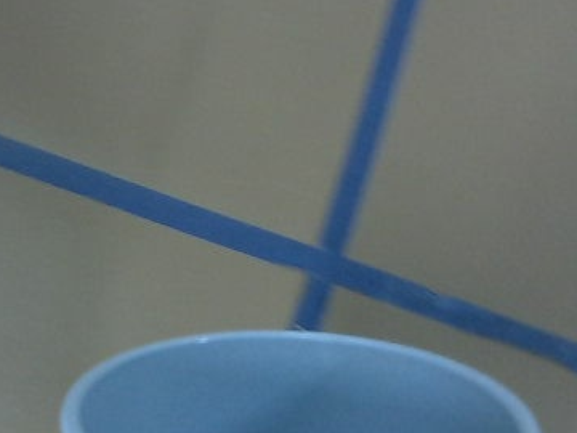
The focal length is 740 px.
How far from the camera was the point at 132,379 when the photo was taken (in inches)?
5.39

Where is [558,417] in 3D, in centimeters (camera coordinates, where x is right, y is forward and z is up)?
(9.4, 26.8, -7.0)

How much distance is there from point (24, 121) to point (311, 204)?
0.10m

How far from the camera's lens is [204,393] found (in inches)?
5.31

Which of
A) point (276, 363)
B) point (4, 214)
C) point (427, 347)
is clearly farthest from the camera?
point (427, 347)

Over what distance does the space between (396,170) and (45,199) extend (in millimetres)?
121

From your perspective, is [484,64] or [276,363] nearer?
[276,363]

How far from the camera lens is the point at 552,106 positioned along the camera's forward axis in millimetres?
278

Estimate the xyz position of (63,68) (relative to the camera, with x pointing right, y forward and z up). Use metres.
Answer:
(-0.077, 0.248, 0.051)

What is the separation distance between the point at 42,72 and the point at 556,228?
0.19m

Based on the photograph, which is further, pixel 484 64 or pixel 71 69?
pixel 484 64

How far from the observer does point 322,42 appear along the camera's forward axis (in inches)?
10.39

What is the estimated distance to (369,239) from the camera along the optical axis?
10.28 inches

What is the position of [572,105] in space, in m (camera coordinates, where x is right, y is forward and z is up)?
(0.102, 0.279, 0.040)

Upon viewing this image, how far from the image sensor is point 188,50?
0.26 meters

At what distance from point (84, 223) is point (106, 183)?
15mm

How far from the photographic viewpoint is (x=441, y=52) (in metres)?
0.27

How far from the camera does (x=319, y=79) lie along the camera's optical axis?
0.26 metres

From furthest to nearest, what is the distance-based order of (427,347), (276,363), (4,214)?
(427,347) > (4,214) > (276,363)

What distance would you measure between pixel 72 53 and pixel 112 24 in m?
0.02

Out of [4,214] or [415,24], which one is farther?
[415,24]

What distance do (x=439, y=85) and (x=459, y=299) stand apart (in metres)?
0.08

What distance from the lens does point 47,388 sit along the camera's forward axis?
23.8cm
